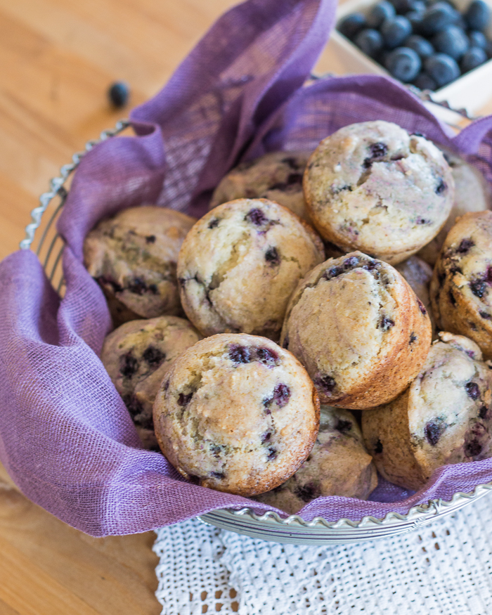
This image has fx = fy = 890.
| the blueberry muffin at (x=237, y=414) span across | 2.7 inches |
